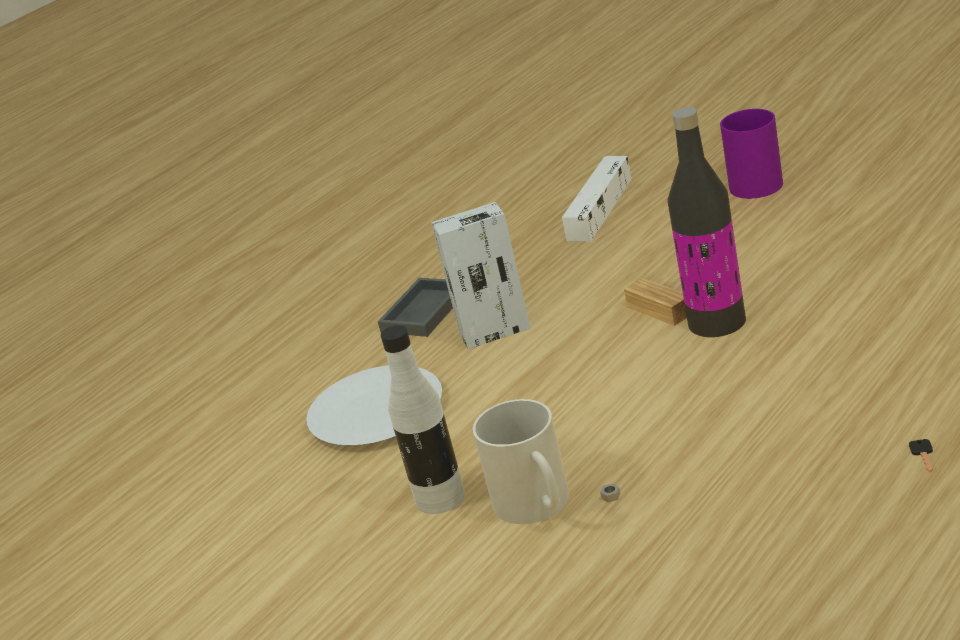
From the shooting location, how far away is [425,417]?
1673 millimetres

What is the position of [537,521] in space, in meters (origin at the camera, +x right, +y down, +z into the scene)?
(0.065, 0.227, 1.683)

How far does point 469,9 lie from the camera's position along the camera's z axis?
330.2 centimetres

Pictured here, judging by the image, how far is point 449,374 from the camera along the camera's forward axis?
1.997m

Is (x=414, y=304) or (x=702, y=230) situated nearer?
(x=702, y=230)

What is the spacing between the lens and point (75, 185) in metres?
2.889

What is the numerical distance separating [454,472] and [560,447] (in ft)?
0.482

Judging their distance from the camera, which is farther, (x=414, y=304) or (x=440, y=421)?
(x=414, y=304)

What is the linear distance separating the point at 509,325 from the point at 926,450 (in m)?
0.618

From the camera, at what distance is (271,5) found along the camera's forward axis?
3652 millimetres

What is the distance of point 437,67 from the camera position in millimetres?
3027

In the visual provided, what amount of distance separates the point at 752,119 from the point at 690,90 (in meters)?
0.403

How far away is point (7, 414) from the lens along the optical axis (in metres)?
2.160

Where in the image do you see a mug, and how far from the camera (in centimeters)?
(751,153), 220.7 centimeters

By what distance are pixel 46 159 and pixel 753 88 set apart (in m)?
1.433

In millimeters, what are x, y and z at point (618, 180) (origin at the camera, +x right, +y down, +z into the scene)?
(216, -218, 2334)

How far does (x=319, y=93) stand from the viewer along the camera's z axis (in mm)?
3042

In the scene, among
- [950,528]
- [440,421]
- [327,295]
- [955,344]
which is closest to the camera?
[950,528]
